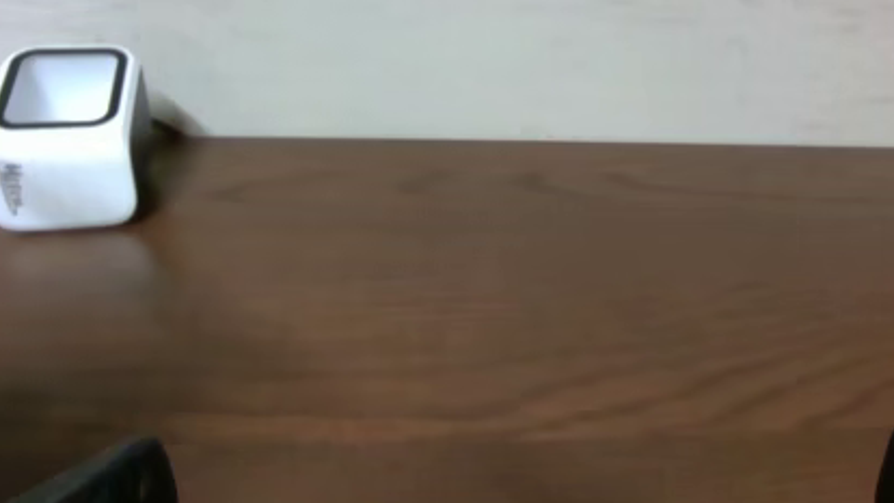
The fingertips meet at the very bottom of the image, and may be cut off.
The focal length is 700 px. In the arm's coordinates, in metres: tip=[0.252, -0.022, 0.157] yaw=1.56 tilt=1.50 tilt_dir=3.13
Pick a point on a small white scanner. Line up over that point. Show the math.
Small white scanner: at (61, 134)
Spot straight below the gripper: below the image
Offset right in the image: about -0.276 m
Offset up in the image: about 0.336 m
Image right, in the arm's axes = (cos(yaw), sin(yaw)) = (cos(1.56), sin(1.56)) = (0.011, 1.000)
Image up, in the arm's axes = (-sin(yaw), cos(yaw)) = (-1.000, 0.011)
Move = offset right * image right + offset up * image up = -0.276 * (0.011, 1.000) + 0.336 * (-1.000, 0.011) = (-0.339, -0.272) m
New position = tip + move = (0.252, -0.022) + (-0.339, -0.272) = (-0.087, -0.294) m
Length of the move = sqrt((-0.339)^2 + (-0.272)^2) = 0.435 m
Lined up before the move (within 0.02 m)? 0.435 >= 0.02, so no
